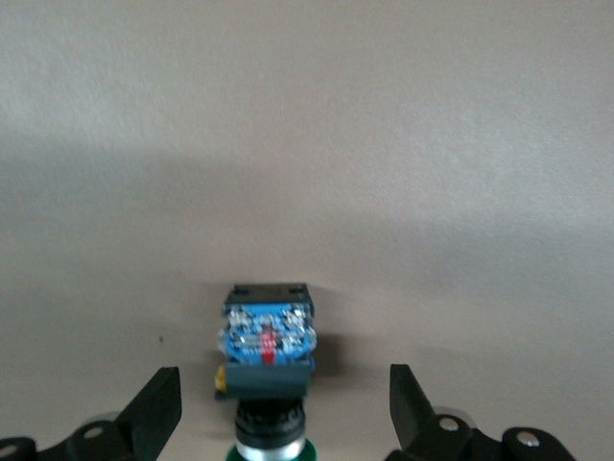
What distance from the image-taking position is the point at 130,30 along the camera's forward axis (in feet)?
0.473

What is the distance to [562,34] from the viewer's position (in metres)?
0.156

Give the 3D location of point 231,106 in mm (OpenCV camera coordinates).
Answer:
(-32, -52, 151)

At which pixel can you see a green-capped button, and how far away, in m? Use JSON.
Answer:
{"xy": [266, 350], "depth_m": 0.141}

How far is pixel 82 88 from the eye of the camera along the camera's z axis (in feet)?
0.480

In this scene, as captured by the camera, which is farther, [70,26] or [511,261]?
[511,261]

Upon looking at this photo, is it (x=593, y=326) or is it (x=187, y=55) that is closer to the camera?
(x=187, y=55)

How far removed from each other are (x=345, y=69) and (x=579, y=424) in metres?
0.205

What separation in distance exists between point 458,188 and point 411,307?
57 mm

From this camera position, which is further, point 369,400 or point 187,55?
point 369,400

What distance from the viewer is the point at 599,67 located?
0.521 ft

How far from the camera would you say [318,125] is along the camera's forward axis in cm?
15.5

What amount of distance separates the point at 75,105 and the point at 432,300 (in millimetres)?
172

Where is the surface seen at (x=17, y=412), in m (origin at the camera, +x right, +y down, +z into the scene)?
(-0.130, 0.079, 0.164)

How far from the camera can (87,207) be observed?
15.3 cm

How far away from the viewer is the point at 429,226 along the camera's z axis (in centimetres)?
16.5

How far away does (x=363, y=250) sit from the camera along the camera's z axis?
164 mm

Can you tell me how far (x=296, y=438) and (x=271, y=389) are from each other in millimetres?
27
